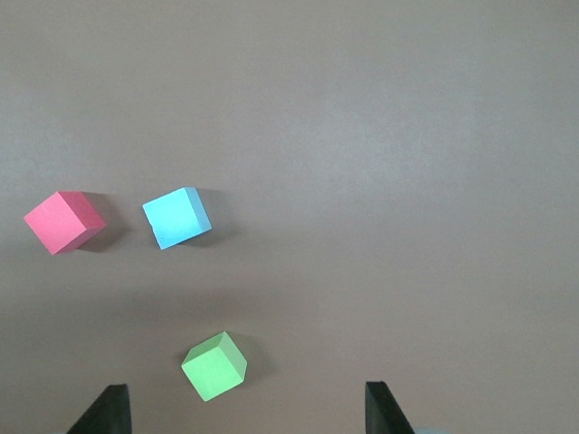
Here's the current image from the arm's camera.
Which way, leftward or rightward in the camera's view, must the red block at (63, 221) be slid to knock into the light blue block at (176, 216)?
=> rightward
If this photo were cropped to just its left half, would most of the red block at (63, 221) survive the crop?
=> yes
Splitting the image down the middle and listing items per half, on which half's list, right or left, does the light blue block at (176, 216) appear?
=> left
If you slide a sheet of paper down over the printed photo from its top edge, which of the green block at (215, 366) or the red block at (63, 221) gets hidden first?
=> the red block
